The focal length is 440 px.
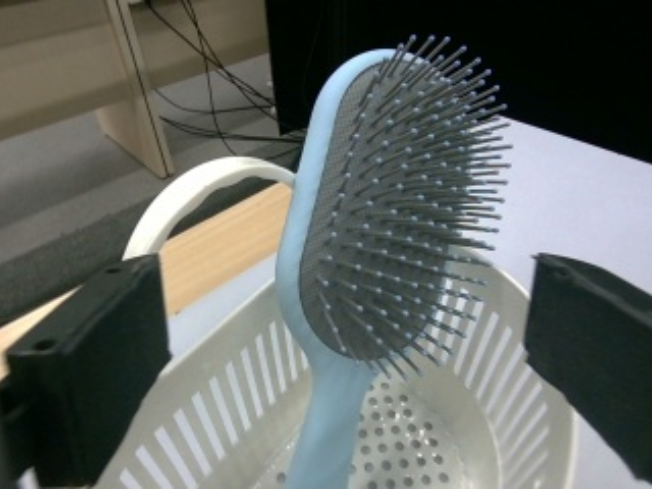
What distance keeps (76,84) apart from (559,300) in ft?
5.10

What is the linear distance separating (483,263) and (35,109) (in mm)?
1494

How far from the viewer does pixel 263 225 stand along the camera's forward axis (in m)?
0.40

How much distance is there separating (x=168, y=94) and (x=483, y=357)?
2309 mm

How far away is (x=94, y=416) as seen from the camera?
66mm

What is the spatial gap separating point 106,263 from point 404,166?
1.41 meters

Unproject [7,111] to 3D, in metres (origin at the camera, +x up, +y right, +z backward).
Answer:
(0.382, -0.913, -1.227)

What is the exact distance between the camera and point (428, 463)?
0.707 feet

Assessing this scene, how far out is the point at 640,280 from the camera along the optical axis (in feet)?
1.02

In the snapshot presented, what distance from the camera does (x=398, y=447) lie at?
0.731 ft

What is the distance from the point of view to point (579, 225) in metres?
0.36

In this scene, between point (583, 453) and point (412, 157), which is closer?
point (412, 157)

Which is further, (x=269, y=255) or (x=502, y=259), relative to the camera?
(x=269, y=255)

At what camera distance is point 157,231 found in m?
0.12

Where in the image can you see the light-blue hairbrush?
[390, 204]

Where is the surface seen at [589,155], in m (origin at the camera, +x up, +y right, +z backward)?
(0.086, 0.255, -0.435)

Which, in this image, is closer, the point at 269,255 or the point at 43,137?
the point at 269,255

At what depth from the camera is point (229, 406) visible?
0.18m
